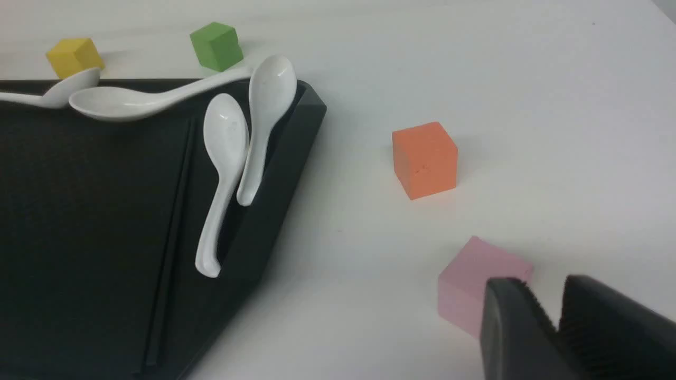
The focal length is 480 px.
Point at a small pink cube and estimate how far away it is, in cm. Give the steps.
Position in the image: (475, 279)
Opposite edges: (449, 321), (507, 251)
Size in pixels = sqrt((507 - 449)^2 + (321 - 251)^2) = 91 px
Actual size ≈ 5.0 cm
Depth = focal length * actual size / size in pixels = 480 * 5.0 / 91 = 26.4 cm
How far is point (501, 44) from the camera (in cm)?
47.9
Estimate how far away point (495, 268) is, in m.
0.25
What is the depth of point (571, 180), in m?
0.34
